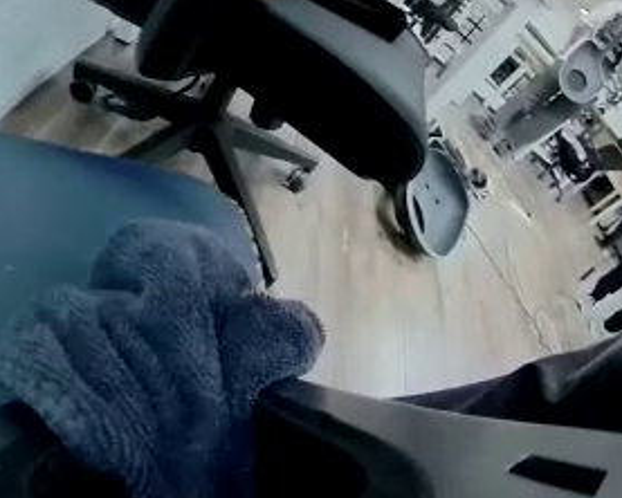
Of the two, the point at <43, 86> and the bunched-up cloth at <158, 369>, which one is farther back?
The point at <43, 86>.
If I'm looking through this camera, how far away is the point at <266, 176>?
833 millimetres.
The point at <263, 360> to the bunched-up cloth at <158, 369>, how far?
28 millimetres.
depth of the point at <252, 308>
95 millimetres.
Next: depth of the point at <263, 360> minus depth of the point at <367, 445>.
23 millimetres.
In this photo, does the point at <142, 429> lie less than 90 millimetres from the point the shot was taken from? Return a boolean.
True
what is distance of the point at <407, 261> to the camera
1039 millimetres.
